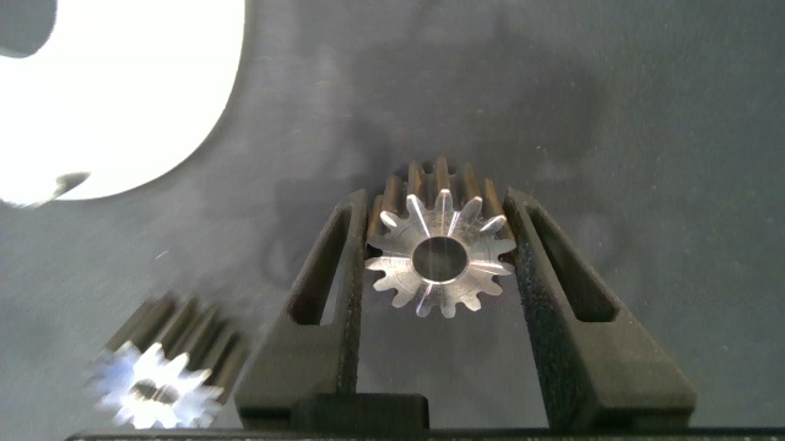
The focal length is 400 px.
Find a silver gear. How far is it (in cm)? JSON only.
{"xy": [443, 227], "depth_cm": 10.5}
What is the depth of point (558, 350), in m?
0.078
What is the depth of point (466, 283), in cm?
11.0
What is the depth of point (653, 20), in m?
0.112
